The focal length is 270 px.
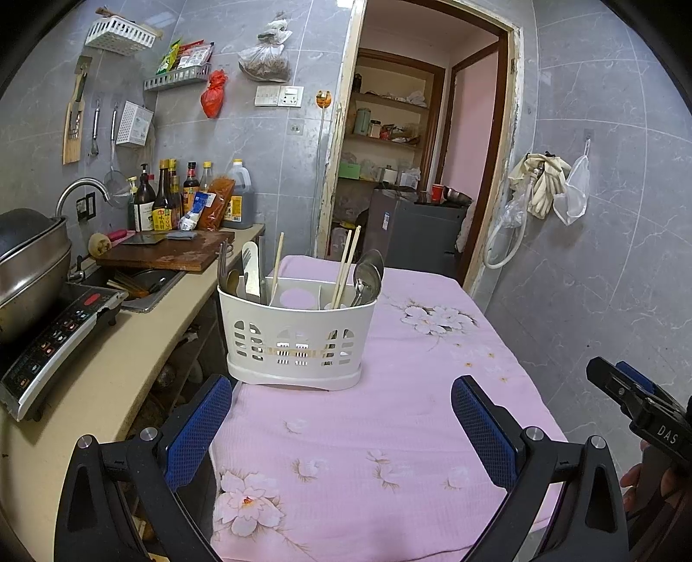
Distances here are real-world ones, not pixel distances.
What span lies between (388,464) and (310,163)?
36.84 inches

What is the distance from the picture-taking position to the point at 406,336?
477mm

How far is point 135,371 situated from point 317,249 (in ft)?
2.761

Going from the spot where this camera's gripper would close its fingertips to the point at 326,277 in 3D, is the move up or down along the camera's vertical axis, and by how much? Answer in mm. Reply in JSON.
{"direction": "up", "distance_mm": 90}

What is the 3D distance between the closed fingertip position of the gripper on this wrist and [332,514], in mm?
170

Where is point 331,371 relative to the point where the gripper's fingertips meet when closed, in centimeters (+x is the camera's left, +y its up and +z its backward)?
(1.3, -5.3, -20.0)

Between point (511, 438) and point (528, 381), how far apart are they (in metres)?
0.449

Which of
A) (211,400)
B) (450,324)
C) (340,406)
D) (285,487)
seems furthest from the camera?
(450,324)

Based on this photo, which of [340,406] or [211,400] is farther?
[340,406]

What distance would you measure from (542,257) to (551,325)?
26.7cm

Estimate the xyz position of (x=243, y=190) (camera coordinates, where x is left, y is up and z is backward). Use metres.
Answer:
(0.339, 0.380, -0.818)

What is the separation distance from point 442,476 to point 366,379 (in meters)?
0.178

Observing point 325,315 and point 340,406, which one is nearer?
point 325,315

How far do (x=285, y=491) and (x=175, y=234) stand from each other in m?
0.729

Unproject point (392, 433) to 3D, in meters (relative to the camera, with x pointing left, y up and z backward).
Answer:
(-0.061, -0.157, -0.287)

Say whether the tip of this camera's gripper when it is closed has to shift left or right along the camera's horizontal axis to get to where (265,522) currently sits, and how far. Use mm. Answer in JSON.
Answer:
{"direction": "left", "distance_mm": 68}

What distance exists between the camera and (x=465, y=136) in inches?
56.41

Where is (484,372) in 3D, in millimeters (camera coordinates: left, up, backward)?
(-246, -123, -402)

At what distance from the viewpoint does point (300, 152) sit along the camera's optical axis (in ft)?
2.780

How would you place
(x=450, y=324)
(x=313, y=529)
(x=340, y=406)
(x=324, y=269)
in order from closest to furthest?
(x=313, y=529) → (x=340, y=406) → (x=450, y=324) → (x=324, y=269)

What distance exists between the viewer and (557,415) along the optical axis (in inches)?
24.89

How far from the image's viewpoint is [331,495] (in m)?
0.205

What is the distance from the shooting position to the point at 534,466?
0.158ft

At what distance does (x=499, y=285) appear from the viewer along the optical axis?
1.098 m

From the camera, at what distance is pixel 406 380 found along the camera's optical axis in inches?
14.74

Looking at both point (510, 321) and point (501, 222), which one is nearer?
point (501, 222)

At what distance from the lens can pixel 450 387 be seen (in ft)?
1.200
